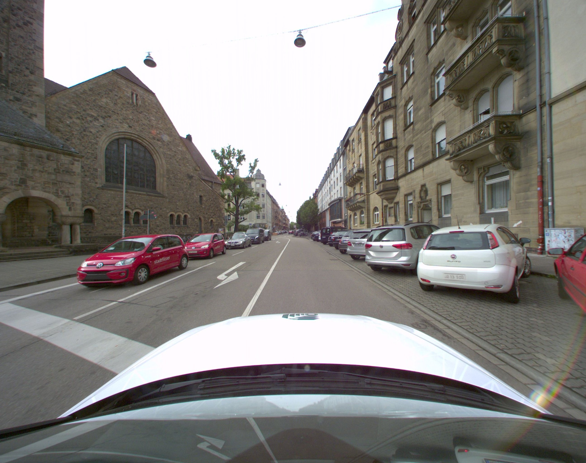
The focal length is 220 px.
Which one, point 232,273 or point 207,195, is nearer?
point 232,273

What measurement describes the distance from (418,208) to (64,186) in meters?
24.3

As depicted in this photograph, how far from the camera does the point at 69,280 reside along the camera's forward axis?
25.2 ft

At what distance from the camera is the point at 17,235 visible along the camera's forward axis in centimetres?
1595

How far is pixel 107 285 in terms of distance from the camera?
6.02 metres

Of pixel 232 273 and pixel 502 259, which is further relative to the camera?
pixel 232 273

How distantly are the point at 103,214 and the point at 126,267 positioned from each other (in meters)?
21.8

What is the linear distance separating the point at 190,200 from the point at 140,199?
683 cm

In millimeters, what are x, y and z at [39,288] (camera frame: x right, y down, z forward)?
(-7838, 1745, 6683)

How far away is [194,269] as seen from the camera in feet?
29.1

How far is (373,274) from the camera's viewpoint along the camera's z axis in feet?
24.4

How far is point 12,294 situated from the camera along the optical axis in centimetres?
602

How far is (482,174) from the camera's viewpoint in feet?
35.0

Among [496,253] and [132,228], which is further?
[132,228]

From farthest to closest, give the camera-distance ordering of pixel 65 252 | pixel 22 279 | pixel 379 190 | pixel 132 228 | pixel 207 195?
pixel 207 195 > pixel 132 228 > pixel 379 190 > pixel 65 252 > pixel 22 279

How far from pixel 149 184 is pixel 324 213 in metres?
51.0

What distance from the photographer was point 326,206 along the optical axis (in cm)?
6427

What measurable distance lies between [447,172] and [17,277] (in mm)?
20223

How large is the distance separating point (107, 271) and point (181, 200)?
88.2 feet

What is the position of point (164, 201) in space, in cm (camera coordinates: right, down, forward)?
(-1689, -357, 2801)

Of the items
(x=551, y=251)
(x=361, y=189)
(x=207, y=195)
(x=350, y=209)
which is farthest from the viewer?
(x=207, y=195)

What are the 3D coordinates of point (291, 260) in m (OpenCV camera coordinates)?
(-0.30, 1.56, 11.47)

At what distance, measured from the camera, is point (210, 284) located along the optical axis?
640 centimetres
